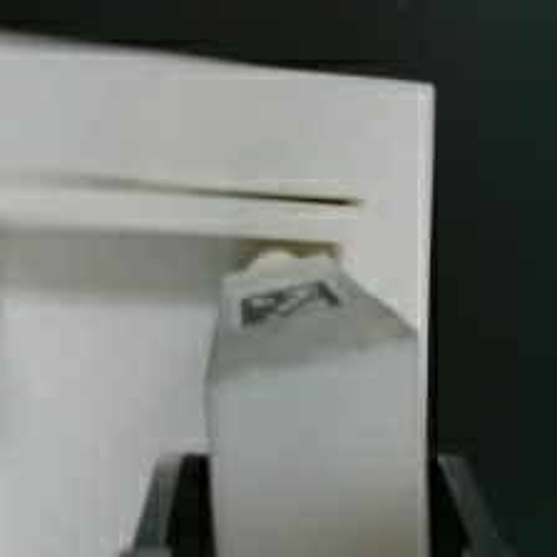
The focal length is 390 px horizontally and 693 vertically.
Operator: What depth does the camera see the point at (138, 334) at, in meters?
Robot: 0.142 m
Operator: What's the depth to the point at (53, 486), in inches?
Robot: 5.6 in
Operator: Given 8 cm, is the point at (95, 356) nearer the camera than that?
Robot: Nope
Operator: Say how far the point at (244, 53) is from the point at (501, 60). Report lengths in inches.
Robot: 3.7 in
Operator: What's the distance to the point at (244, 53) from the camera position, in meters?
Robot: 0.142 m
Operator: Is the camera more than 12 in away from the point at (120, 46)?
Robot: Nope
